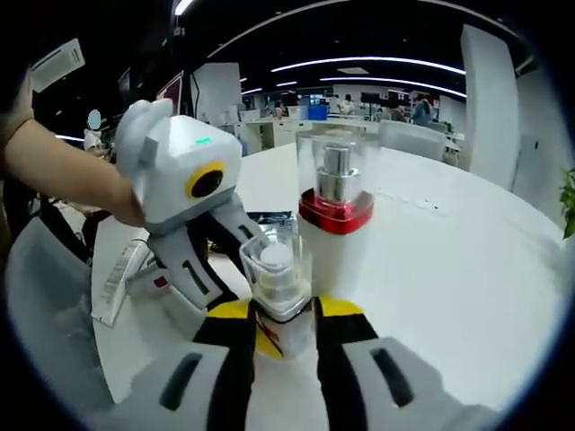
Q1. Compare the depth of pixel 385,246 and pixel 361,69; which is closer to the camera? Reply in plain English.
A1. The nearer one is pixel 385,246.

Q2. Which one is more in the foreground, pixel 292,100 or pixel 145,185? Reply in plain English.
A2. Pretty sure it's pixel 145,185.

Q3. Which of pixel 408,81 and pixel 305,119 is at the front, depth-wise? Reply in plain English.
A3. Closer: pixel 305,119

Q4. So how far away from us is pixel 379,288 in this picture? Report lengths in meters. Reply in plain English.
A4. 0.19 meters from the camera.

